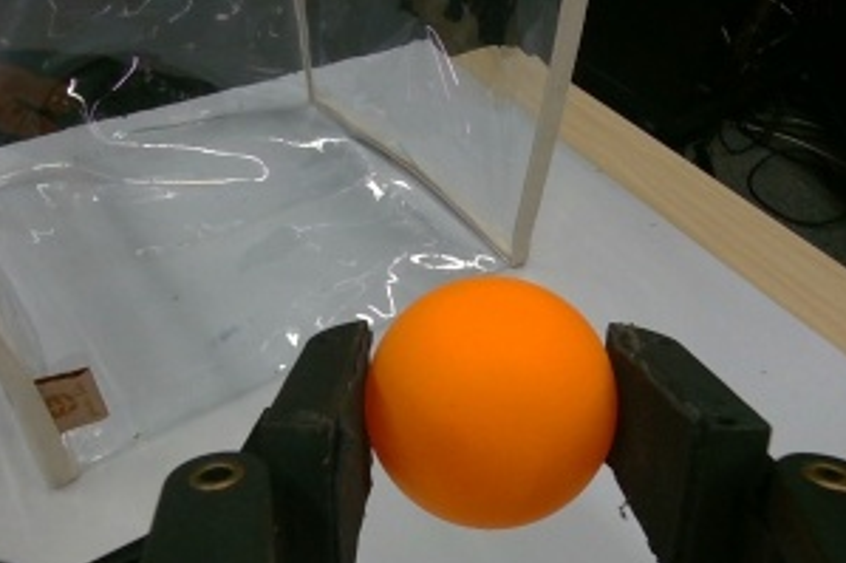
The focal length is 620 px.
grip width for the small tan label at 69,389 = 2 centimeters
